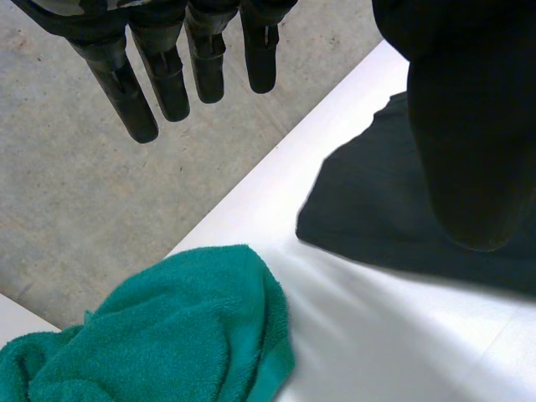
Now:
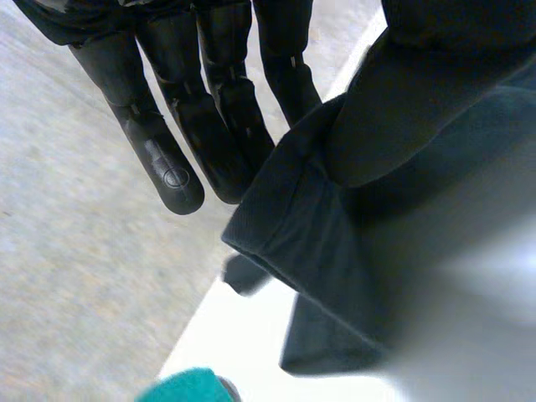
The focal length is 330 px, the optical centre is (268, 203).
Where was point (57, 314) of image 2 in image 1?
[72, 178]
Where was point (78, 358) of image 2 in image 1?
[85, 226]
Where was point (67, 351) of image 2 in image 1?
[76, 217]
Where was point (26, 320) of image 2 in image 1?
[41, 175]
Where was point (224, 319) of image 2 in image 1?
[245, 219]
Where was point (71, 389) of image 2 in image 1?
[73, 254]
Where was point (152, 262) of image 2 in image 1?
[175, 154]
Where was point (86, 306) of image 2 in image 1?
[102, 179]
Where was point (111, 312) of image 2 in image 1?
[125, 192]
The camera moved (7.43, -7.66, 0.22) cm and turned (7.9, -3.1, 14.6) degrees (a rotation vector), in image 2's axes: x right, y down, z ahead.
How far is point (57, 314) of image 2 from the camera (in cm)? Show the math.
Same point in image 1: (72, 178)
Lens distortion: small
Corrected for the turn = (72, 178) rotated by (-7.9, 3.1, -14.6) degrees = (99, 270)
Shift in y = 270 - 314 = -44 px
Pixels from centre = 270 - 203 = 67 px
Depth = (focal length * move down - pixels from centre * move ahead) / shift = (330 * (-7.66) - 67 * 0.22) / (-44) = (-2527.8 - 14.74) / (-44) = -2542.54 / (-44) = 57.8 cm
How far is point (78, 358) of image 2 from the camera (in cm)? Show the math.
Same point in image 1: (85, 226)
Lens distortion: small
Corrected for the turn = (85, 226) rotated by (-7.9, 3.1, -14.6) degrees = (120, 314)
Shift in y = 314 - 358 = -44 px
Pixels from centre = 314 - 203 = 111 px
Depth = (focal length * move down - pixels from centre * move ahead) / shift = (330 * (-7.66) - 111 * 0.22) / (-44) = (-2527.8 - 24.42) / (-44) = -2552.22 / (-44) = 58.0 cm
